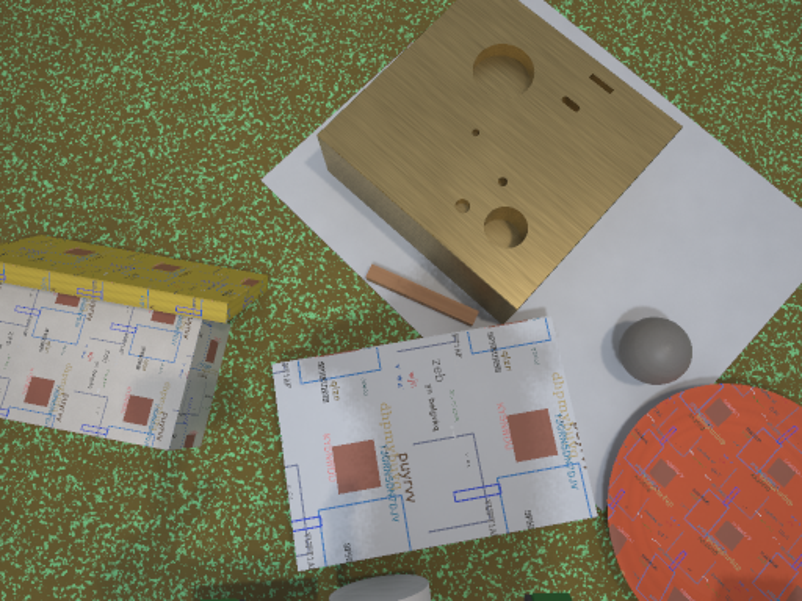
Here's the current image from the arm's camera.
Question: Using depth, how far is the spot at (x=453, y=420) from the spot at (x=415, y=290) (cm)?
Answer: 9.0

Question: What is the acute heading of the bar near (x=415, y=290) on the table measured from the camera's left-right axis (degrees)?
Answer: 25

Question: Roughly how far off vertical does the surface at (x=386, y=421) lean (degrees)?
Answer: 90

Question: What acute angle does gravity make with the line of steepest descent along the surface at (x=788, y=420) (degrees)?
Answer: 67

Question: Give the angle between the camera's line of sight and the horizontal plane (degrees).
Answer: 78

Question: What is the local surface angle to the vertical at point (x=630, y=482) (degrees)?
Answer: 68

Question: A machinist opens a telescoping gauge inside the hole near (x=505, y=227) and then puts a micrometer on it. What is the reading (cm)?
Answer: 2.7

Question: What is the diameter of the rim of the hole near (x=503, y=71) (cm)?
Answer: 4.0

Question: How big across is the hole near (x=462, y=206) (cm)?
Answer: 0.9

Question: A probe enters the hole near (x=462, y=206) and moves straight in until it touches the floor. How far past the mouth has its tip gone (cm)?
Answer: 0.7

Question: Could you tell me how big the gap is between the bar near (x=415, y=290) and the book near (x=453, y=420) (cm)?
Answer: 0.5

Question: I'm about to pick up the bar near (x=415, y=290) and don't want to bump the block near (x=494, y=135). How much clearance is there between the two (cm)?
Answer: 0.6

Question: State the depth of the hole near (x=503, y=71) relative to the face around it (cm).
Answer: 1.2

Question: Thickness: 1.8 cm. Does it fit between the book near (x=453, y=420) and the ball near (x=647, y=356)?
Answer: Yes.

